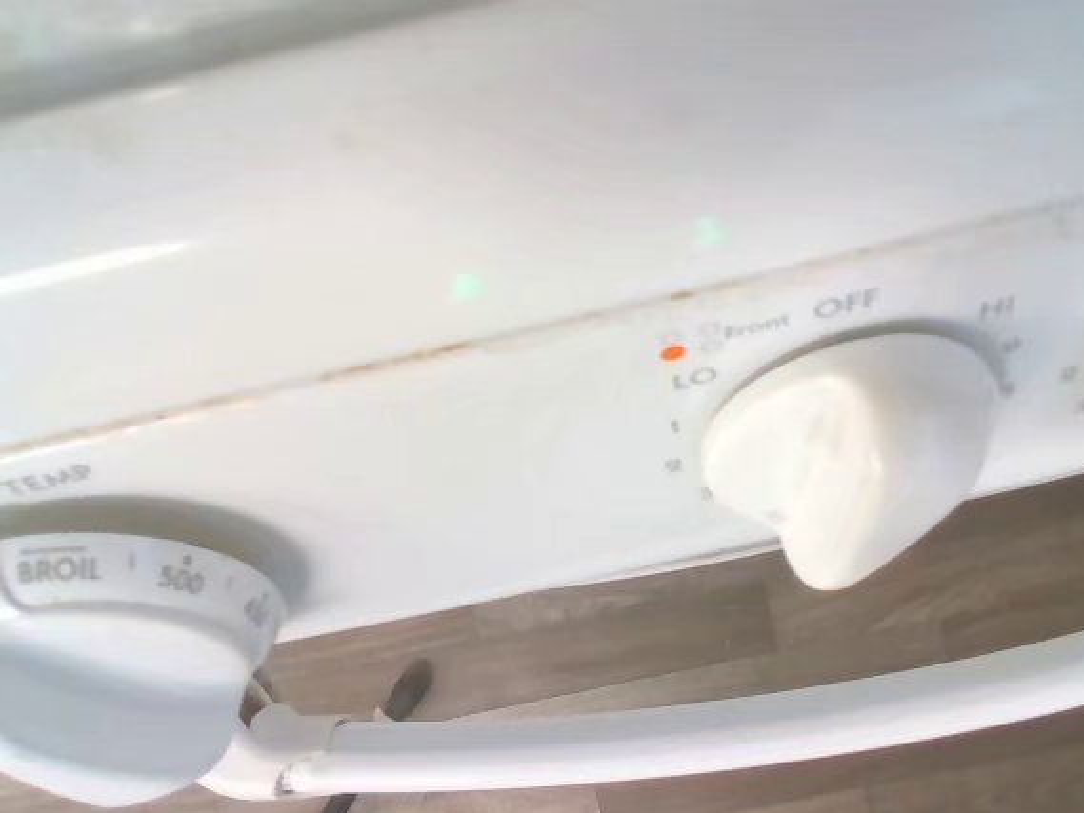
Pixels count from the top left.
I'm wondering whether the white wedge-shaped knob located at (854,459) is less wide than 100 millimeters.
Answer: Yes
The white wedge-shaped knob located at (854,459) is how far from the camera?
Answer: 173 millimeters
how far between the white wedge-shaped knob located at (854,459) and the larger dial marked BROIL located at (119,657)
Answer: 118 millimeters
